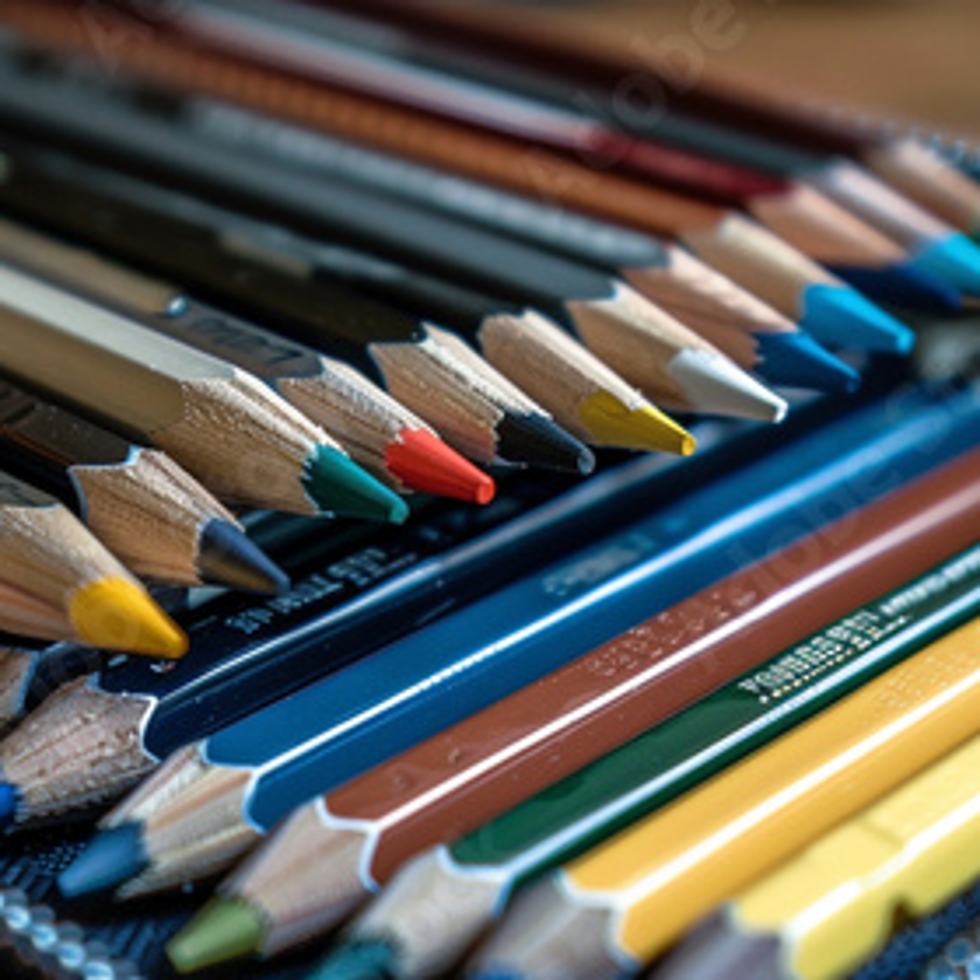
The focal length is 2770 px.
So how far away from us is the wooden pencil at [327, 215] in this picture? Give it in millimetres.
Looks like 278 mm.
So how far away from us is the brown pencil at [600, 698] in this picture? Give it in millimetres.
Looks like 224 mm.
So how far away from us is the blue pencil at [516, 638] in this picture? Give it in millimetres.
Looks like 232 mm.
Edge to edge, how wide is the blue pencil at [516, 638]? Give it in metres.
The blue pencil at [516, 638]: about 0.008 m.
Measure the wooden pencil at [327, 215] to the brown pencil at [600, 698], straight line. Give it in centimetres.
Around 7.3 cm, point to point.
